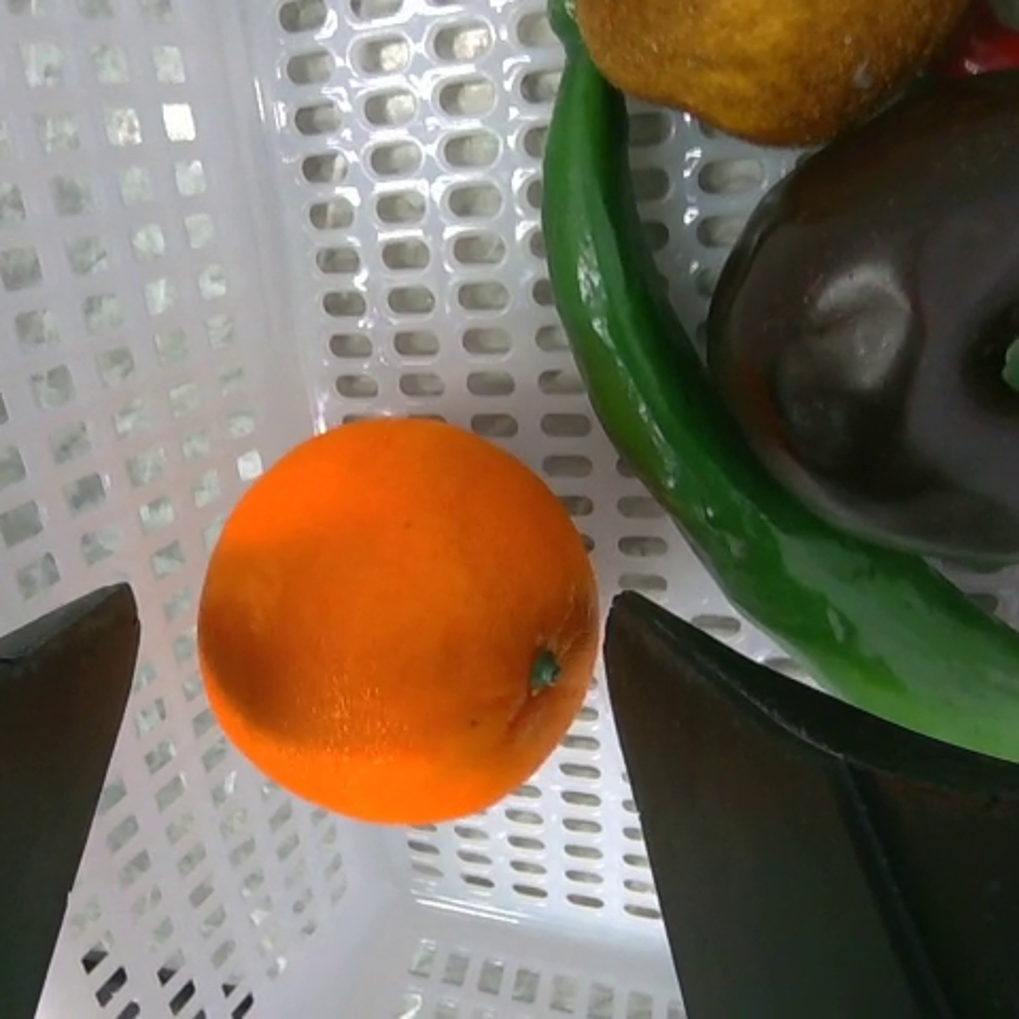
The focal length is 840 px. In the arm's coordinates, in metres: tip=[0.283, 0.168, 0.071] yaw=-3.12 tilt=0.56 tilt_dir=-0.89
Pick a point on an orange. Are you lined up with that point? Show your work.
Orange: at (400, 610)
Where the gripper would land: (364, 608)
Error right in the picture ≈ 0.010 m
Error up in the picture ≈ 0.007 m
Picture right, in the arm's axes = (cos(yaw), sin(yaw)) = (cos(-3.12), sin(-3.12)) = (-1.000, -0.022)
Picture up, in the arm's axes = (-sin(yaw), cos(yaw)) = (0.022, -1.000)
Move = error right * picture right + error up * picture up = 0.010 * (-1.000, -0.022) + 0.007 * (0.022, -1.000) = (-0.010, -0.007) m
New position = tip + move = (0.283, 0.168) + (-0.010, -0.007) = (0.273, 0.161) m
Length of the move = sqrt((-0.010)^2 + (-0.007)^2) = 0.012 m
Lined up (within 0.02 m)? 0.012 < 0.02, so yes
